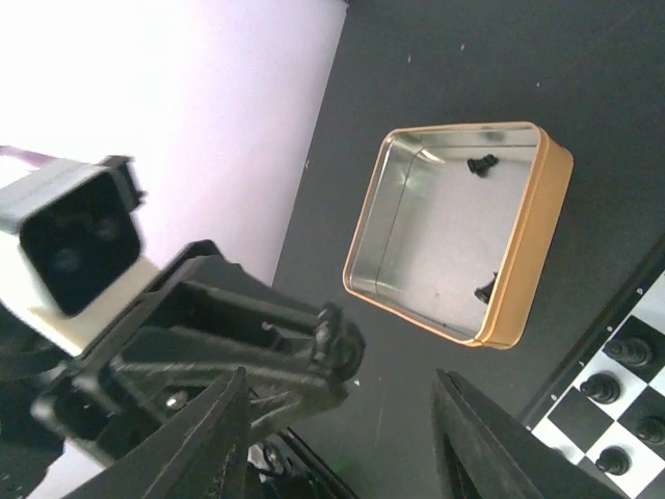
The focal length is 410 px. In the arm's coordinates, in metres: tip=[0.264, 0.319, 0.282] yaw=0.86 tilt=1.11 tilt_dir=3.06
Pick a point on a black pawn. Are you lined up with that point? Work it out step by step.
Black pawn: at (601, 389)
Going straight down, the gripper lands at: (658, 399)
Error right in the image ≈ -0.026 m
Error up in the image ≈ 0.006 m
Image right, in the arm's axes = (cos(yaw), sin(yaw)) = (cos(0.86), sin(0.86)) = (0.652, 0.758)
Image up, in the arm's axes = (-sin(yaw), cos(yaw)) = (-0.758, 0.652)
Move = error right × image right + error up × image up = -0.026 × (0.652, 0.758) + 0.006 × (-0.758, 0.652) = (-0.021, -0.016) m
Target = tip + move = (0.264, 0.319) + (-0.021, -0.016) = (0.243, 0.303) m
Distance to move = √((-0.021)² + (-0.016)²) = 0.026 m
Lined up (within 0.02 m)? 0.026 ≥ 0.02, so no
